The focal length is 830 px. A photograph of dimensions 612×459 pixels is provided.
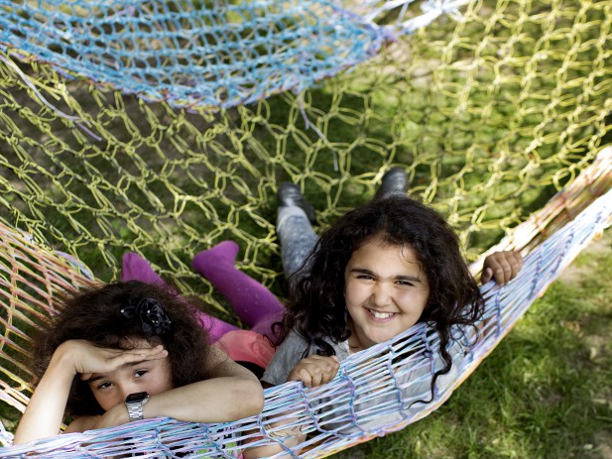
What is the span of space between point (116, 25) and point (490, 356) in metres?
1.83

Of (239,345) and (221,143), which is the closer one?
(239,345)

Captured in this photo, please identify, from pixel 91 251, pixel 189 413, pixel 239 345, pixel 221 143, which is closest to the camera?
pixel 189 413

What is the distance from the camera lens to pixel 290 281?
1.94 meters

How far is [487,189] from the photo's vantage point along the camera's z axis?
2477mm

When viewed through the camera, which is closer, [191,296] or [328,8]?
[191,296]

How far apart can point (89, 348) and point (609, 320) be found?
4.44 feet

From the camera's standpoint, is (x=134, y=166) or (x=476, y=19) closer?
(x=134, y=166)

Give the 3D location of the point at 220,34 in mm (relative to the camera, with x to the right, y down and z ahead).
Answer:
(-291, -663, 2823)

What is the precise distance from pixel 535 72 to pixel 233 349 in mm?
1573

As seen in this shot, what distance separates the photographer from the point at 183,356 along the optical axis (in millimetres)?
1597

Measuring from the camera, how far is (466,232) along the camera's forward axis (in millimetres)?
2218

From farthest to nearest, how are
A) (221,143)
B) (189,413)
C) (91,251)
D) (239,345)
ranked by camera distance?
(221,143) > (91,251) > (239,345) > (189,413)

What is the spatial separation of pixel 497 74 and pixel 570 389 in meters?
1.08

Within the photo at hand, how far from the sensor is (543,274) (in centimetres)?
181

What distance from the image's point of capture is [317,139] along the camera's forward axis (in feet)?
8.80

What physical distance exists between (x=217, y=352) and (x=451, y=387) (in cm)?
50

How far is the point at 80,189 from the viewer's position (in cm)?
244

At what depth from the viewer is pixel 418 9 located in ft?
11.2

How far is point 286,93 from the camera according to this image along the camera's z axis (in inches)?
111

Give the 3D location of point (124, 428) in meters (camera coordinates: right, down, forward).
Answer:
(-0.30, 0.33, 1.32)

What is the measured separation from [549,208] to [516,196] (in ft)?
1.42

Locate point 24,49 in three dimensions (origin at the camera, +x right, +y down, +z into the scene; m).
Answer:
(-0.69, -0.44, 2.00)
